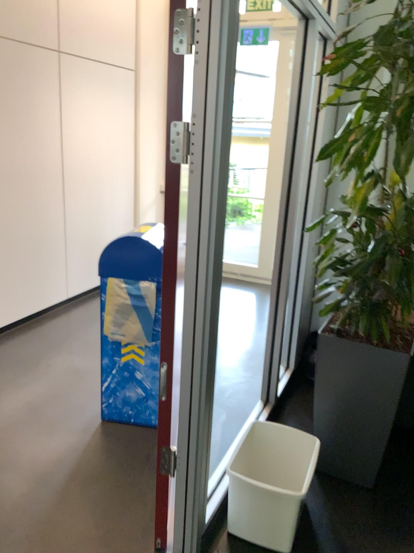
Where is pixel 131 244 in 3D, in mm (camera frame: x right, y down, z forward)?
(-382, -134, 2369)

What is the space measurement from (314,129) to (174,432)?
6.28 feet

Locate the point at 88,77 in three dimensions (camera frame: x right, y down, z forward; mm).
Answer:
(-1025, -1673, 4031)

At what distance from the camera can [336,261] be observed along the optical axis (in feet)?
6.72

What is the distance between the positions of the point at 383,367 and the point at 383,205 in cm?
69

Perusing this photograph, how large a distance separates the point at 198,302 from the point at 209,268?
0.43ft

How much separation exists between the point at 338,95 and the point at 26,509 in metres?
2.25

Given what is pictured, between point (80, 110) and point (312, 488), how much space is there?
11.1ft

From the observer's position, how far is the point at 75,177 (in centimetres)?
407

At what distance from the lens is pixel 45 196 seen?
3.77 meters

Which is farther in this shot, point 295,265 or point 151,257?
point 295,265

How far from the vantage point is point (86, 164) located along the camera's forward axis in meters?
4.17

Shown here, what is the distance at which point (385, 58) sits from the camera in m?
1.82

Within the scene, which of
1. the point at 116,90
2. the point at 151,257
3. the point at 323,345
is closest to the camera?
the point at 323,345

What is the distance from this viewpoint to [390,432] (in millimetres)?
2635

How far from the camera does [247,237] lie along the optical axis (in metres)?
2.56

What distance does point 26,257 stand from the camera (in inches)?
145

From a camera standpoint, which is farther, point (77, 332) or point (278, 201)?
point (77, 332)

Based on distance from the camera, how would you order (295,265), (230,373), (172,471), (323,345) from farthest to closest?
(230,373)
(295,265)
(323,345)
(172,471)

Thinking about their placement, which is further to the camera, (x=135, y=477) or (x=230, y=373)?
(x=230, y=373)

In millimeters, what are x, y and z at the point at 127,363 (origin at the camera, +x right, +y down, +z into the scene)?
(-421, 492, 2471)

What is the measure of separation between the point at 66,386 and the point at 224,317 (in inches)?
42.7

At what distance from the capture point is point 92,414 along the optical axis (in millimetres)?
2648
